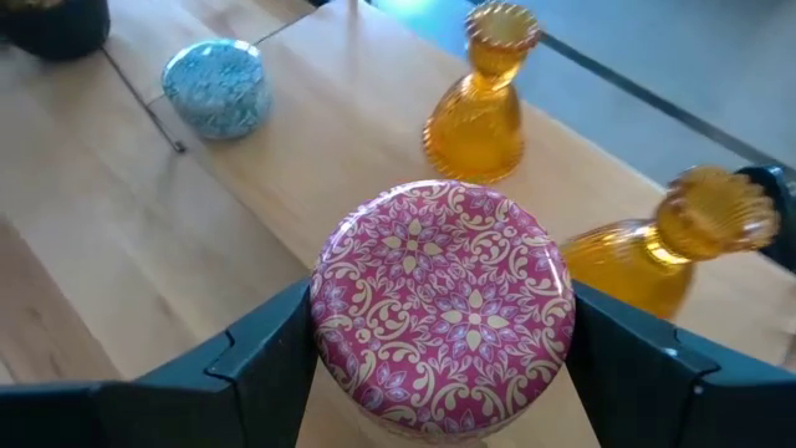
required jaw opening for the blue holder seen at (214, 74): 5.6 cm
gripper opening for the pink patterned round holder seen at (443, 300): 5.6 cm
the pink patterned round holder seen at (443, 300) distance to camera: 8.6 cm
